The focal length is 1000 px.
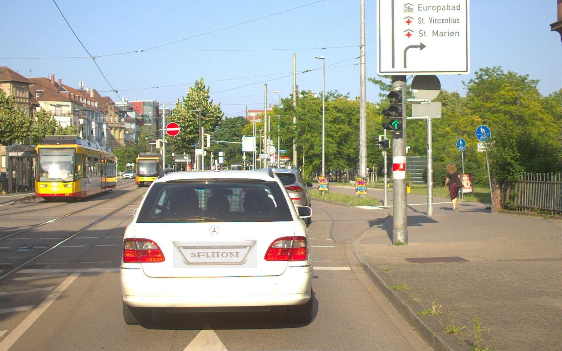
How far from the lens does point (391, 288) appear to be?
1198cm

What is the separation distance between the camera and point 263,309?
8335 mm

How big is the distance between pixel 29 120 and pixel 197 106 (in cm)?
938

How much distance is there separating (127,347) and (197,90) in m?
49.2

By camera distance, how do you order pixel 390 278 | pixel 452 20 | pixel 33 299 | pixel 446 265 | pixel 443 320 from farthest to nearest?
pixel 452 20 > pixel 446 265 > pixel 390 278 > pixel 33 299 > pixel 443 320

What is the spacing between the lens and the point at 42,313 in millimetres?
10577

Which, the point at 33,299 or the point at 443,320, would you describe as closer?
the point at 443,320

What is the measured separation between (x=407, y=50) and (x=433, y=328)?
457 inches

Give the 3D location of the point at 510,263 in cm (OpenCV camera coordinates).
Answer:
(340, 134, 1470)

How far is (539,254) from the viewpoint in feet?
54.3

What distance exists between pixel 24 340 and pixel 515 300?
5.00m

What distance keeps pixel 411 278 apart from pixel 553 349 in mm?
4847

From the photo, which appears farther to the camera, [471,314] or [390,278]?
[390,278]

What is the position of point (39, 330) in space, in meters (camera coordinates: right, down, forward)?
(-2.26, 1.49, 9.48)

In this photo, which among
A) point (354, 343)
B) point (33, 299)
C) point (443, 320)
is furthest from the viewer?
point (33, 299)

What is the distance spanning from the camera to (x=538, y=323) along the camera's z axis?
351 inches

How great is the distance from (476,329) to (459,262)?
7.14 m

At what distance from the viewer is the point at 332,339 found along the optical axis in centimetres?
879

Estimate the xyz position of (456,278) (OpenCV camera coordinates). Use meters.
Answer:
(2.20, 1.31, 12.41)

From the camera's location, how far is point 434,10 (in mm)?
19653

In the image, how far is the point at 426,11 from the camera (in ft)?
64.5

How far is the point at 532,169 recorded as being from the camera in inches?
1159
